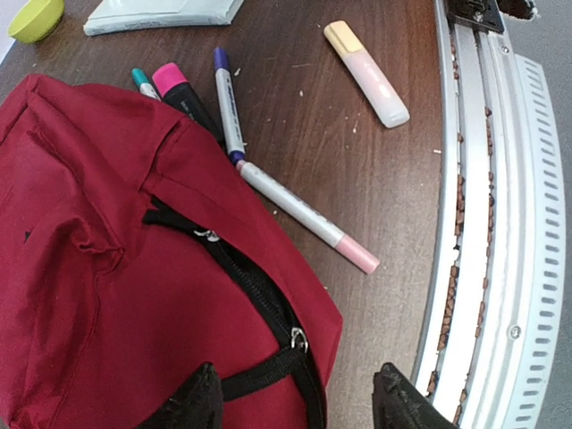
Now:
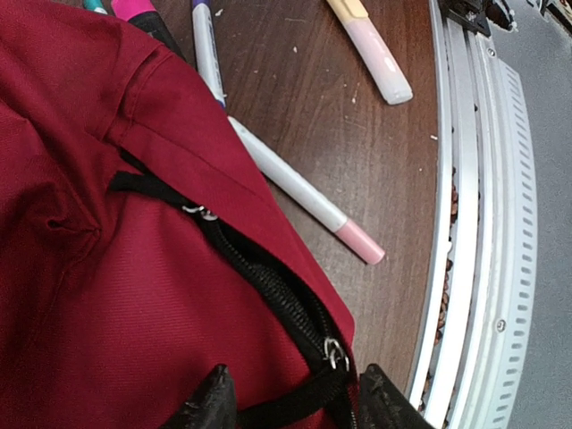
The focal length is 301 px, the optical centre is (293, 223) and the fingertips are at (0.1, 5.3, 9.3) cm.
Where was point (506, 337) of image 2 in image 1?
[525, 345]
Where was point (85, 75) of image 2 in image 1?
[128, 143]
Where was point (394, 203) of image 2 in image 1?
[393, 218]
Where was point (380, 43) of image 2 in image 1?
[375, 71]
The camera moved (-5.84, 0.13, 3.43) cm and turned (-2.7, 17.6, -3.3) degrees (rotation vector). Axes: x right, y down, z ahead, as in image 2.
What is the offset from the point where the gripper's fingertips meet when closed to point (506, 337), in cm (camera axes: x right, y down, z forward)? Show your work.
Same point in image 1: (525, 345)
Lens distortion: noticeable, but triangulation still works here
Corrected for the turn = (525, 345) rotated by (2.7, -17.6, 3.3) degrees = (395, 320)
Parallax in x = 395 - 506 = -111 px
Pixels from centre = 395 - 293 = 102 px
Depth = (focal length × move right - pixels from centre × move ahead) / parallax = (301 × (-5.84) - 102 × 3.43) / (-111) = (-1757.84 - 349.86) / (-111) = -2107.7 / (-111) = 19.0 cm
Right of the camera ≈ 17.2 cm
Down from the camera ≈ 9.2 cm
Offset = (right, down, depth) - fingertips = (17.2, 9.2, 19.0) - (0.1, 5.3, 9.3) = (17.1, 3.9, 9.7) cm
Between the fingers? no
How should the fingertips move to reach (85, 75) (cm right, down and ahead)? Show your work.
Same point in image 1: (128, 143)
Lens distortion: too large to triangulate
Depth by eye ≈ 11.9 cm
Right of the camera ≈ -11.0 cm
Down from the camera ≈ -7.8 cm
Offset = (right, down, depth) - fingertips = (-11.0, -7.8, 11.9) - (0.1, 5.3, 9.3) = (-11.1, -13.1, 2.6) cm
Between the fingers? no
